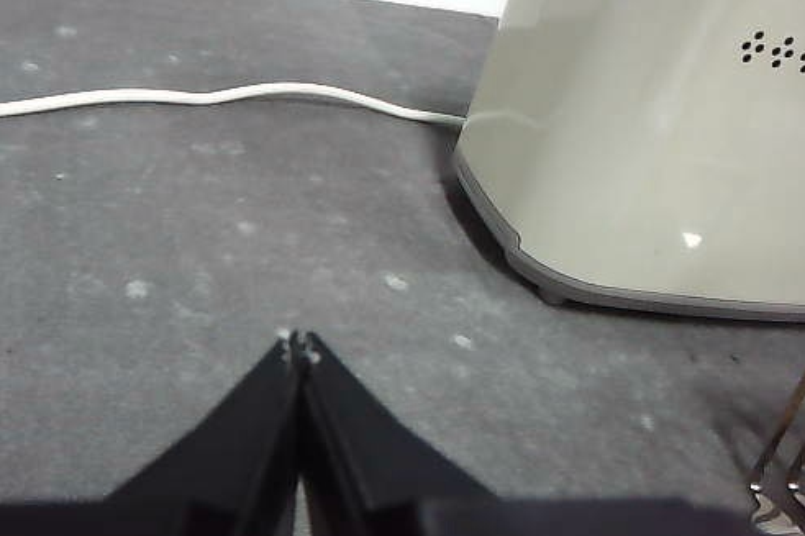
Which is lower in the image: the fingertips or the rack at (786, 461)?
the rack at (786, 461)
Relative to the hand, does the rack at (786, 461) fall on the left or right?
right
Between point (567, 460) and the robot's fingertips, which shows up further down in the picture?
point (567, 460)
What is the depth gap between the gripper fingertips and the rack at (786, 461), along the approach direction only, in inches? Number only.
5.5
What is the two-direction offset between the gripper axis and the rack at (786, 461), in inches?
right: 8.0, down: 5.4
